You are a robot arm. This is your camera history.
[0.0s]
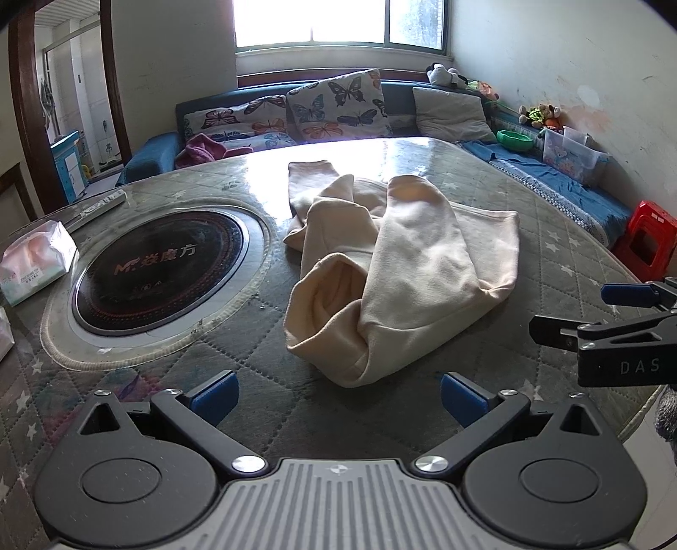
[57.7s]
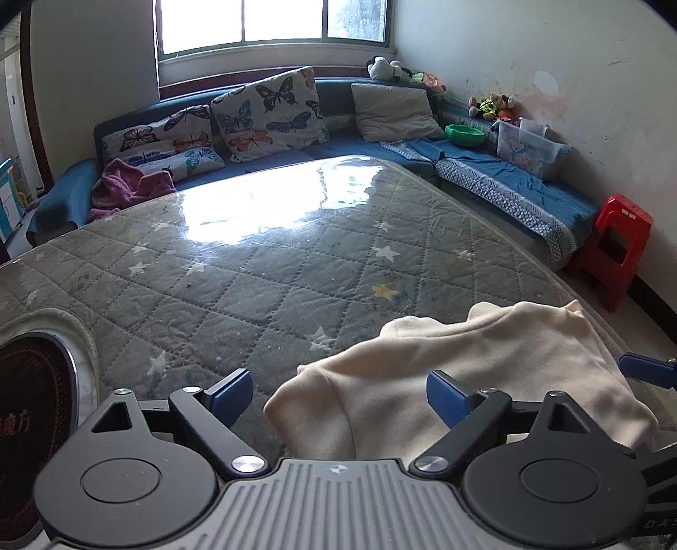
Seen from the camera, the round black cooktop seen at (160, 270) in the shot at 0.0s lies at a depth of 308 millimetres.
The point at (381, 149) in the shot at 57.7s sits 1574 millimetres from the camera.
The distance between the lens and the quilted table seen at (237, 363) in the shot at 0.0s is 221 millimetres.
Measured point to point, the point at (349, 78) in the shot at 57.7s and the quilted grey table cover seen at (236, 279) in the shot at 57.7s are 2095 millimetres apart.
